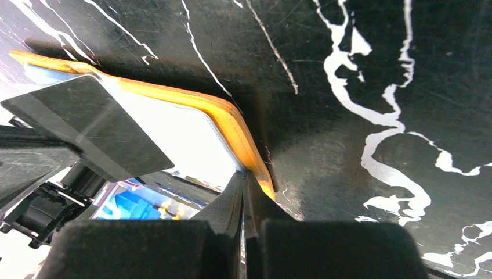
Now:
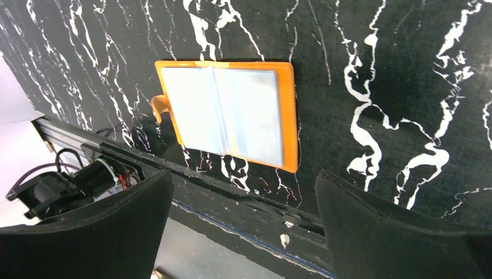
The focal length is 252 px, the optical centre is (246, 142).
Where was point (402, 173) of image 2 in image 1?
[477, 227]
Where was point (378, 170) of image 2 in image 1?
[423, 215]
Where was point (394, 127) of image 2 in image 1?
[466, 172]
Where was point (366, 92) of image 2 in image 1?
[390, 109]
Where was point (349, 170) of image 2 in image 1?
[367, 206]
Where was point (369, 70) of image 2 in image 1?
[394, 64]
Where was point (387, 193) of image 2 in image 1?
[440, 238]
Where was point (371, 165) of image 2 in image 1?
[408, 208]
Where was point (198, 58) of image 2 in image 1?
[68, 57]
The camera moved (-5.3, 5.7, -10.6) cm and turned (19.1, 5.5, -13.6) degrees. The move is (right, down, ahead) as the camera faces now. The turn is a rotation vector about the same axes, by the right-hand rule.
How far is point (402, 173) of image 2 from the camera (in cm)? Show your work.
In image 1: (477, 227)
Lens distortion: small
Without the rotation = (477, 227) rotated by (-19.1, -5.5, 13.6) degrees = (442, 385)
Disparity in y = 385 − 173 = 212 px
Pixels from centre = 385 − 142 = 243 px
Depth = (focal length × move down − pixels from centre × move ahead) / disparity = (252 × 5.7 − 243 × (-10.6)) / 212 = (1436.4 − (-2575.8)) / 212 = 4012.2 / 212 = 18.9 cm
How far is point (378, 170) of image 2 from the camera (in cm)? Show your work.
In image 1: (423, 215)
Lens distortion: small
Without the rotation = (423, 215) rotated by (-19.1, -5.5, 13.6) degrees = (385, 357)
Disparity in y = 357 − 170 = 187 px
Pixels from centre = 357 − 142 = 215 px
Depth = (focal length × move down − pixels from centre × move ahead) / disparity = (252 × 5.7 − 215 × (-10.6)) / 187 = (1436.4 − (-2279)) / 187 = 3715.4 / 187 = 19.9 cm
